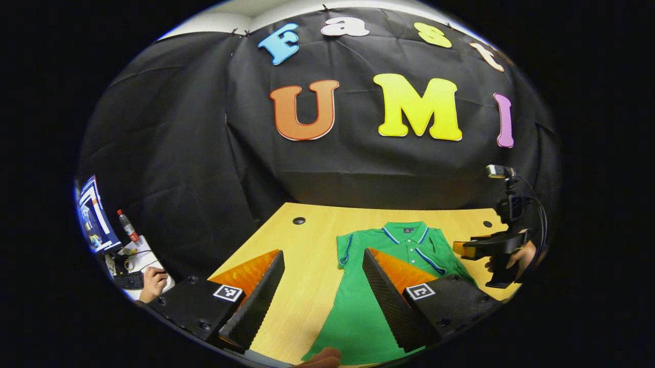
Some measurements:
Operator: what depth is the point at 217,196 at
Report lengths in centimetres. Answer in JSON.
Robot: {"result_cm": 63.3}
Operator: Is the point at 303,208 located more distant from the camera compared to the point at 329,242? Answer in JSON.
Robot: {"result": true}
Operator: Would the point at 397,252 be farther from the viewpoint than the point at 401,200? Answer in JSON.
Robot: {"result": false}
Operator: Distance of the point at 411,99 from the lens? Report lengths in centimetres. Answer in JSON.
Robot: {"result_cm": 45.8}
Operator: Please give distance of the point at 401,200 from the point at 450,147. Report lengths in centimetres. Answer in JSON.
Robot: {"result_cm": 32.2}
